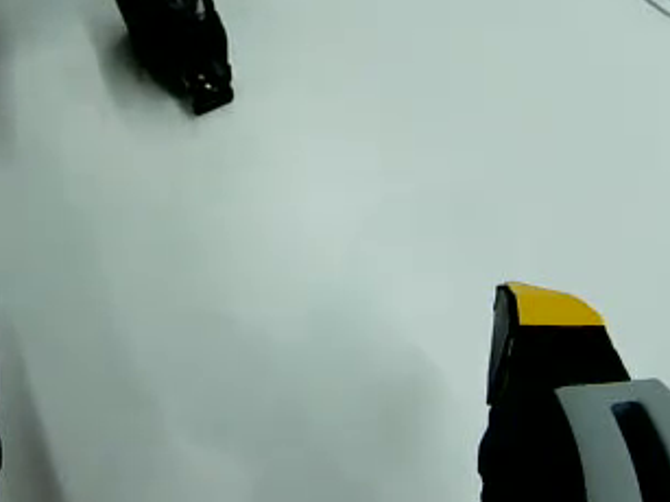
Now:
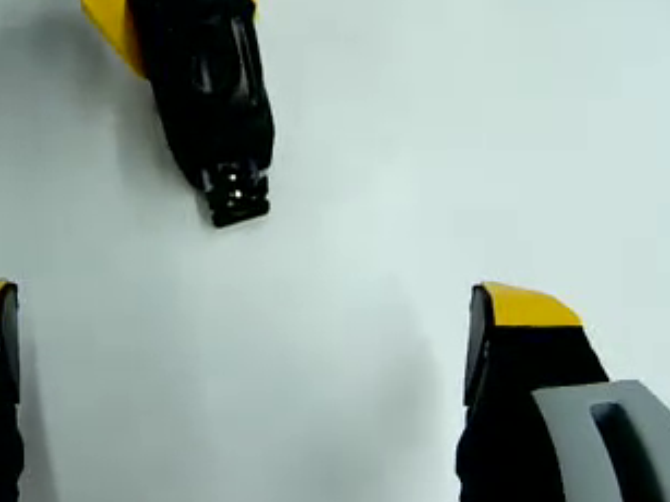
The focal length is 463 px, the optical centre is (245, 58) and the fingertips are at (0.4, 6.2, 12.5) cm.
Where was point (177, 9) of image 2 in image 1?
out of view
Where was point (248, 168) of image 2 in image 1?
[213, 68]
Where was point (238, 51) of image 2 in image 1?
out of view
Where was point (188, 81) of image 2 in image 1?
[163, 1]
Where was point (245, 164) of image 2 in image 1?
[210, 66]
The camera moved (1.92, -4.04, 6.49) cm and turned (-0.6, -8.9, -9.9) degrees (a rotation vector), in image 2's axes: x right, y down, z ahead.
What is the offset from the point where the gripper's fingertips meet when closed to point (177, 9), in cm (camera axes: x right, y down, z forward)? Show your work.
In image 1: out of view, so can't triangulate
Depth ≈ 16.5 cm
Right of the camera = (x - centre x) · depth / focal length = (177 - 245) · 16.5 / 463 = -2.4 cm
Down from the camera = (y - centre y) · depth / focal length = (9 - 58) · 16.5 / 463 = -1.7 cm
Offset = (right, down, depth) - fingertips = (-2.4, -1.7, 16.5) - (0.4, 6.2, 12.5) = (-2.8, -7.9, 4.0) cm
Between the fingers? no
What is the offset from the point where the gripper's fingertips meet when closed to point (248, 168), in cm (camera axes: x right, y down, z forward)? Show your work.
In image 1: (213, 68)
Lens distortion: small
Corrected for the turn = (213, 68) rotated by (0.6, 8.9, 9.9) degrees = (284, 64)
Disparity in y = 64 - 168 = -104 px
Pixels from centre = 64 - 58 = 6 px
Depth = (focal length · move down - pixels from centre · move ahead) / disparity = (463 · (-4.04) - 6 · 6.49) / (-104) = (-1870.52 - 38.94) / (-104) = -1909.46 / (-104) = 18.4 cm
Right of the camera = (x - centre x) · depth / focal length = (248 - 245) · 18.4 / 463 = 0.1 cm
Down from the camera = (y - centre y) · depth / focal length = (168 - 58) · 18.4 / 463 = 4.4 cm
Offset = (right, down, depth) - fingertips = (0.1, 4.4, 18.4) - (0.4, 6.2, 12.5) = (-0.3, -1.8, 5.9) cm
Between the fingers? no
